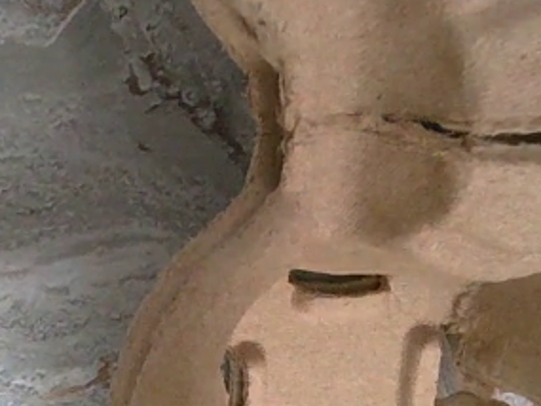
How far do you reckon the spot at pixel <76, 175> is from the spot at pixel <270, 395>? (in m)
Straight-line distance, the spot at pixel <76, 175> to the spot at pixel <270, 395>: 0.054 metres.
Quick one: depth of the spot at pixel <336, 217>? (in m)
The distance from the camera to the spot at pixel <336, 217> comes out to 0.094 metres.
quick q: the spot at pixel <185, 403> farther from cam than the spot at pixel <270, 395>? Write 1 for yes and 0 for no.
0
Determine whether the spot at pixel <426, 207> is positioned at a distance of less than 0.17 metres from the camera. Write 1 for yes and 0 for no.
1
